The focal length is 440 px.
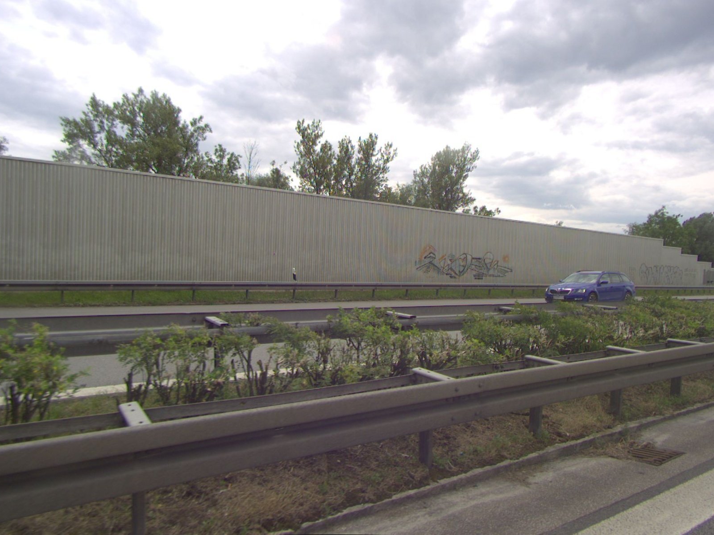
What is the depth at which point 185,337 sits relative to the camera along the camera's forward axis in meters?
3.18

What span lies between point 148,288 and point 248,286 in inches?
141

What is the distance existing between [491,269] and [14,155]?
2358 cm

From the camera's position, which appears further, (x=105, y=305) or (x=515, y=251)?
(x=515, y=251)

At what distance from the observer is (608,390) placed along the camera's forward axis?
4.60 meters

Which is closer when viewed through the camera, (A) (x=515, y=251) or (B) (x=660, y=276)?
(A) (x=515, y=251)

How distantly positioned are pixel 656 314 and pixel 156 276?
15100 mm

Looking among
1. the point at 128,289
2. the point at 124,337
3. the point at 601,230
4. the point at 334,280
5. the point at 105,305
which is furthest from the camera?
the point at 601,230

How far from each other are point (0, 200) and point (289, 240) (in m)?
10.2

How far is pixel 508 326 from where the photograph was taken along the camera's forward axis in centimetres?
498

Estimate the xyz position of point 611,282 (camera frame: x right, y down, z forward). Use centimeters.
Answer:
(1043, 60, 1861)

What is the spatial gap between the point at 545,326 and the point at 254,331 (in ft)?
11.7

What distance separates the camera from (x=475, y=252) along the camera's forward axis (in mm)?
26144

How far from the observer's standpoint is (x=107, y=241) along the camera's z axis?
49.6 ft

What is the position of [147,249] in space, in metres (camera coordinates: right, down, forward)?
(-7.76, -0.63, 15.86)

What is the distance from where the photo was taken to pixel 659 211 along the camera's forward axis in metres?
56.6

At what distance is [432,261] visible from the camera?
2413 cm

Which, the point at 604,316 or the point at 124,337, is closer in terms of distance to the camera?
the point at 124,337

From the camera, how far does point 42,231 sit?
14.0 metres

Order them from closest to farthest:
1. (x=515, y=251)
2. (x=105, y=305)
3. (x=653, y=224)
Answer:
(x=105, y=305) → (x=515, y=251) → (x=653, y=224)

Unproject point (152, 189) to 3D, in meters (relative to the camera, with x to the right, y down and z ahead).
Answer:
(-7.57, -2.79, 15.90)

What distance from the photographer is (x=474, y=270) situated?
85.9ft

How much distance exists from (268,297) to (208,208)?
417 centimetres
